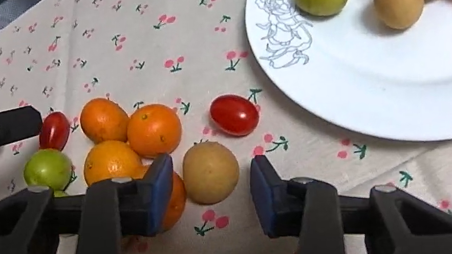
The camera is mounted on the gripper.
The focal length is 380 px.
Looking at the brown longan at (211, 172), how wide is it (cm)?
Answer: Close to 2.6 centimetres.
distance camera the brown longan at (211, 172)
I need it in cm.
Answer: Looks like 16.6 centimetres.
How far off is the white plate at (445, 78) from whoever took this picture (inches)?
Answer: Roughly 6.0 inches.
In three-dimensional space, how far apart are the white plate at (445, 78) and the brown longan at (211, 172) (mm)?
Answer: That's roughly 117 millimetres.
